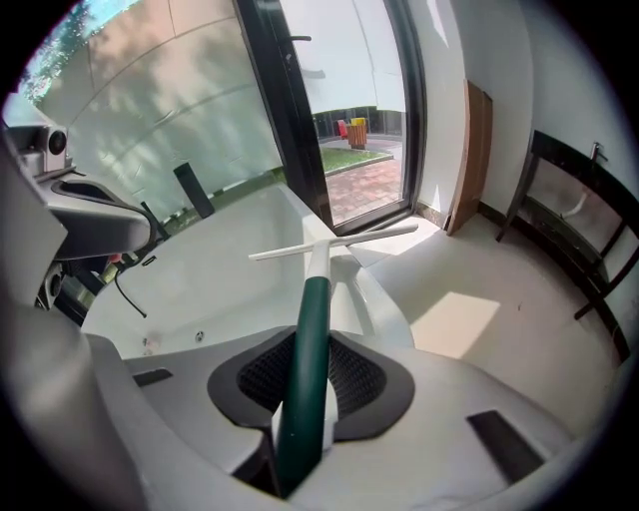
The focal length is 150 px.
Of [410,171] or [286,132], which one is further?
[410,171]

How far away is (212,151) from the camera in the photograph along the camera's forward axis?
1.593ft

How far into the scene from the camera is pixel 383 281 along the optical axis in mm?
793

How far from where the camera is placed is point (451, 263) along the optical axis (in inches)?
29.89

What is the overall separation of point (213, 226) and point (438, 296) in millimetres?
1112

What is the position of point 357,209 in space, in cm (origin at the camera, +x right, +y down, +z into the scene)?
(27.6, -33.5, 105.6)

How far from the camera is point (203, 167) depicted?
1.658ft

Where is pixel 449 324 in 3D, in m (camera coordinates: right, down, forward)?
(0.631, 0.341, 0.561)

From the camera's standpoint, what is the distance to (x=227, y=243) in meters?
0.550

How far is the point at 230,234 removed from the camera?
54.4 centimetres

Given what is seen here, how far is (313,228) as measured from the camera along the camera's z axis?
12.95 inches

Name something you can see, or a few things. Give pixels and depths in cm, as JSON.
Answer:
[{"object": "dark green handle", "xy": [310, 349], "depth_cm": 9.2}, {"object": "blade", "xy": [334, 241], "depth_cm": 18.6}]

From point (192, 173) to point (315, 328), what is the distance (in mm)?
663

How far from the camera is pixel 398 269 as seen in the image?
0.822m

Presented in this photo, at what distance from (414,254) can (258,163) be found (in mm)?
1018

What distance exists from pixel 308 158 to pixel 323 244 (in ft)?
2.122

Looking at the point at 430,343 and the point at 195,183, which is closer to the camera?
the point at 195,183

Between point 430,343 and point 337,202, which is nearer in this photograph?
point 430,343
